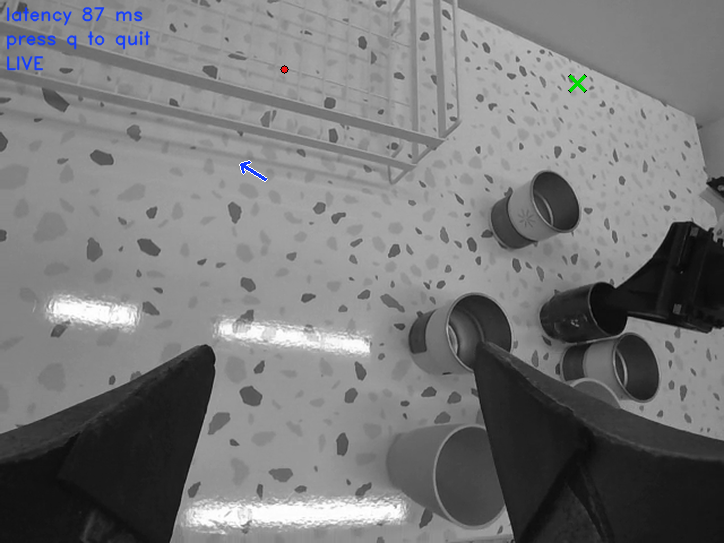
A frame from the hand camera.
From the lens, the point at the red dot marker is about 19.6 in away.
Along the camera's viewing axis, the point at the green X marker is 28.9 in out.
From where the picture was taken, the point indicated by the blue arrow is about 17.6 in away.
